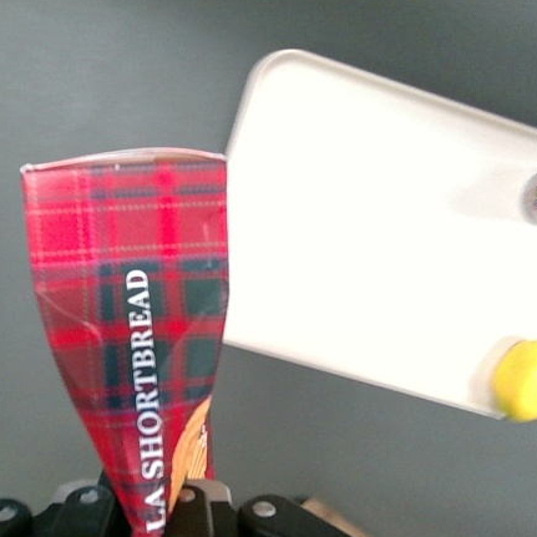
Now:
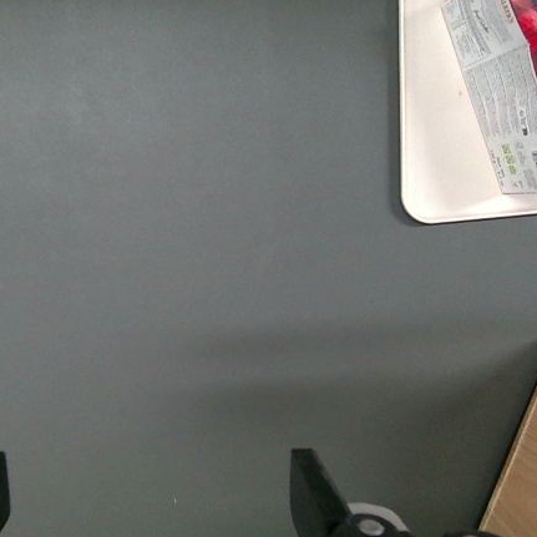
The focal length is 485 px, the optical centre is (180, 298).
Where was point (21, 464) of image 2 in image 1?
out of view
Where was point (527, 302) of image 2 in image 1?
[286, 454]
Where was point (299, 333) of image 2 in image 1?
[31, 400]
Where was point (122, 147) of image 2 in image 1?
out of view
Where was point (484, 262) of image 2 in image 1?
[255, 397]
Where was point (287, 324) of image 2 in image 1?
[19, 385]
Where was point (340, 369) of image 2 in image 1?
[65, 455]
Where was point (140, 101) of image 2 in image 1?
out of view
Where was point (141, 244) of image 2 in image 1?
out of view
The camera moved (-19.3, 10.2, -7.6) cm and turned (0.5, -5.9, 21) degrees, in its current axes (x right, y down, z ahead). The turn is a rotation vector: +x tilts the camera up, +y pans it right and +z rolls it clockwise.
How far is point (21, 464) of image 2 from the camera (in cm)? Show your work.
Same point in image 1: out of view, so can't triangulate
Estimated depth ~ 60.1 cm
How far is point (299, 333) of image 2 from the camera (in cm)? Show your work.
Same point in image 1: (31, 400)
Lens distortion: small
Corrected for the turn = (31, 400) rotated by (-0.5, 5.9, -21) degrees = (129, 439)
Parallax in x = 129 - 299 = -170 px
Pixels from centre = 129 - 180 = -51 px
Depth = (focal length * move right - pixels from centre * move ahead) / parallax = (485 * (-19.3) - (-51) * (-7.6)) / (-170) = (-9360.5 - 387.6) / (-170) = -9748.1 / (-170) = 57.3 cm
